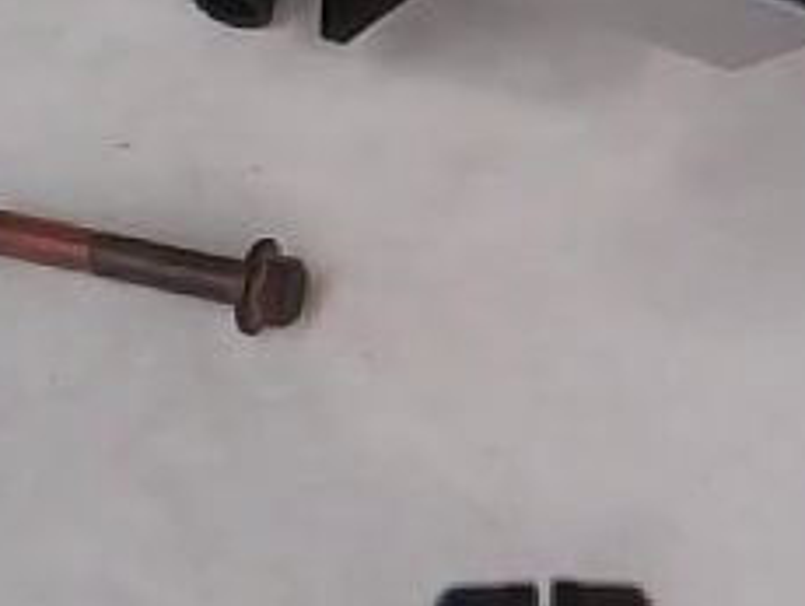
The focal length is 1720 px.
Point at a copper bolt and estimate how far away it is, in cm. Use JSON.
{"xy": [267, 285], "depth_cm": 36.2}
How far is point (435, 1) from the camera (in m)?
0.404
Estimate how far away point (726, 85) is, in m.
0.393
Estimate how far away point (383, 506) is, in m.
0.360
